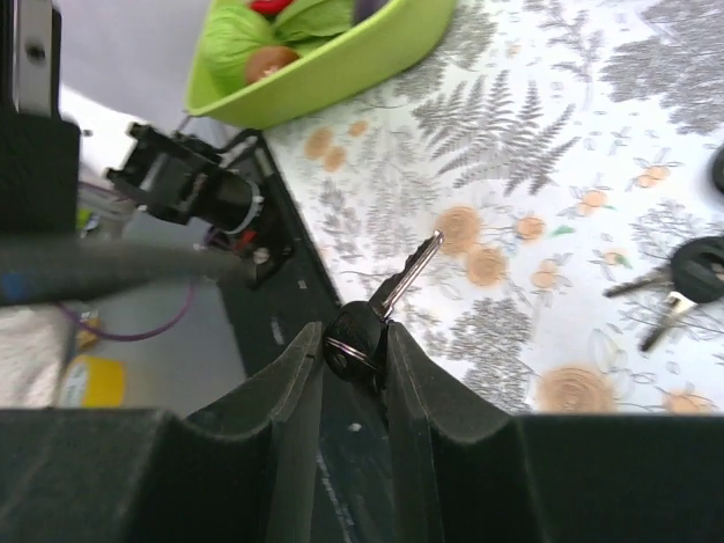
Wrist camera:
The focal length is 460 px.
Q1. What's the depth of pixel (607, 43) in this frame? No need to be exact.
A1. Approx. 32 cm.

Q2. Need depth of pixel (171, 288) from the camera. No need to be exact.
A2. Approx. 59 cm.

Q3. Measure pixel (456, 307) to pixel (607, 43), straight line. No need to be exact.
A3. Approx. 21 cm.

